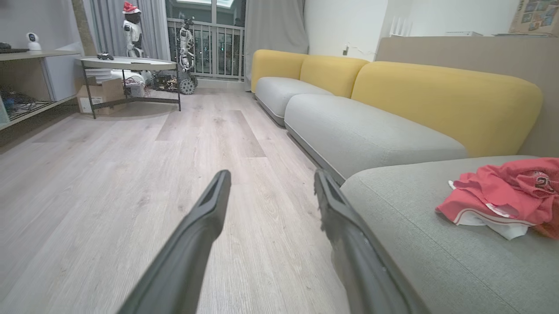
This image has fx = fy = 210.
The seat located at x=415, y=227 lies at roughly 44.5 cm from the camera.
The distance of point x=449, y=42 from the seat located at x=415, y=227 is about 152.3 cm.
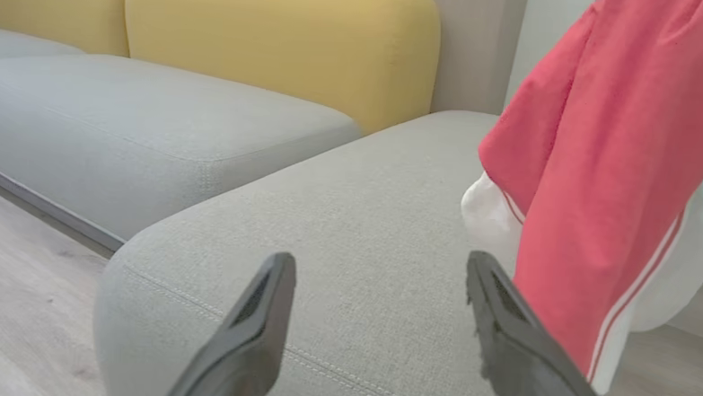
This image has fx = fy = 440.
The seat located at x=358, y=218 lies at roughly 57.5 cm from the camera.
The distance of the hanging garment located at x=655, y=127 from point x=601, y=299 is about 8.8 cm.
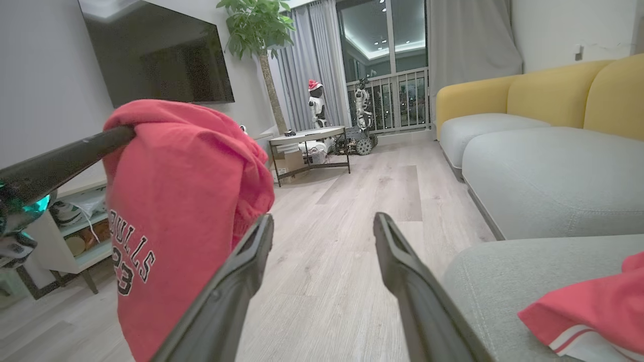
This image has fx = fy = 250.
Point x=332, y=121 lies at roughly 389.1 cm from the camera.
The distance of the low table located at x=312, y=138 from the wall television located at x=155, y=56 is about 132.0 cm.
